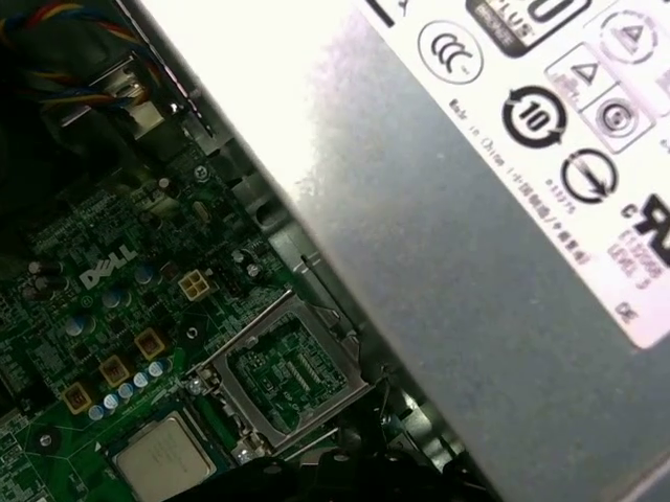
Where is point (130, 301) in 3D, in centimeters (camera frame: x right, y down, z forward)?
(-8.9, 2.0, 17.9)

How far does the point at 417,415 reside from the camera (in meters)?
0.183

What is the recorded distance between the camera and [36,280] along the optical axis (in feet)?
0.551

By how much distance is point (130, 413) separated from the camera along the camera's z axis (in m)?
0.173

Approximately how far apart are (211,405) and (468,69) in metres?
0.167

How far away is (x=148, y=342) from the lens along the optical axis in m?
0.170

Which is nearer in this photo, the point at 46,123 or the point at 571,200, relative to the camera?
the point at 571,200

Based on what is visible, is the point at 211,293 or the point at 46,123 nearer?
the point at 46,123

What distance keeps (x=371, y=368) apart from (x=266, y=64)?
155 millimetres

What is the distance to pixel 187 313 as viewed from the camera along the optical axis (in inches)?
7.03

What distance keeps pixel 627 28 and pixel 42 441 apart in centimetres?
22.4

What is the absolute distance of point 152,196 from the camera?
0.603ft

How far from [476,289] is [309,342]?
0.144 meters

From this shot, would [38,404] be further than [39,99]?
Yes

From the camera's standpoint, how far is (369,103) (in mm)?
43

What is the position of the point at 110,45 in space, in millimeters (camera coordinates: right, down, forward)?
(-78, -73, 141)

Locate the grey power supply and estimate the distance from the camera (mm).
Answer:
[501, 208], 42 mm

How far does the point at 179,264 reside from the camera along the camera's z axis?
7.12 inches
